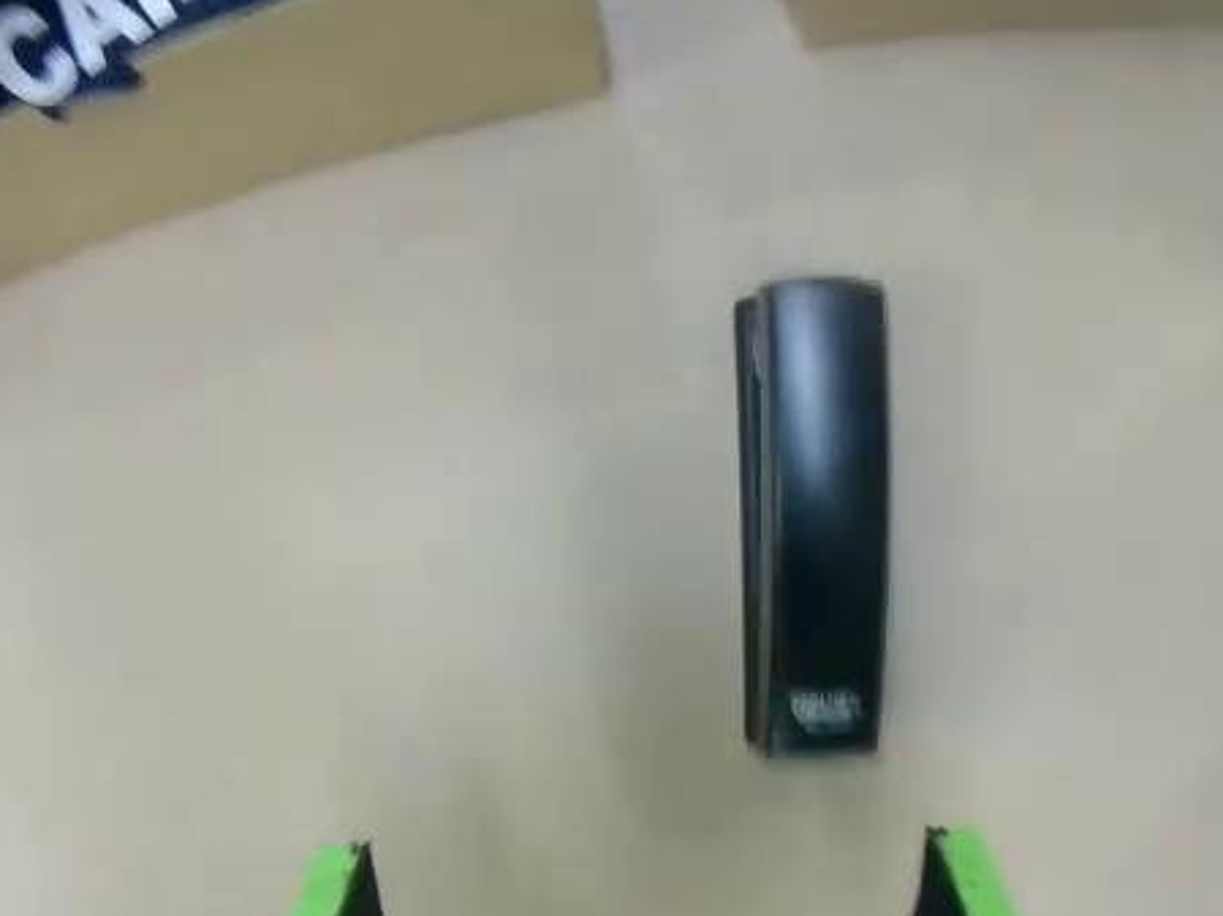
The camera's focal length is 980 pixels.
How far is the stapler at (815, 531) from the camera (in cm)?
22.6
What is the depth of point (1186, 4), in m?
0.23
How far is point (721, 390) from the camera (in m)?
0.26
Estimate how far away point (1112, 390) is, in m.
0.25
